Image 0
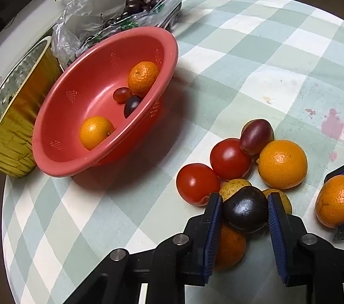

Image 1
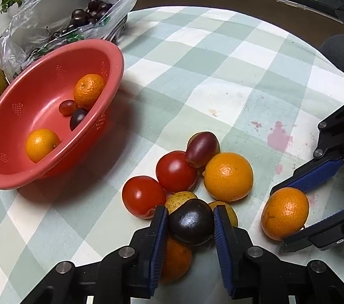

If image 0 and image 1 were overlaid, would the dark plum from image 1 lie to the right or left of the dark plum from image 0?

Left

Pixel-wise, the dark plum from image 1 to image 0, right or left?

Right

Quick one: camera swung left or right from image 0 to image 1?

Right

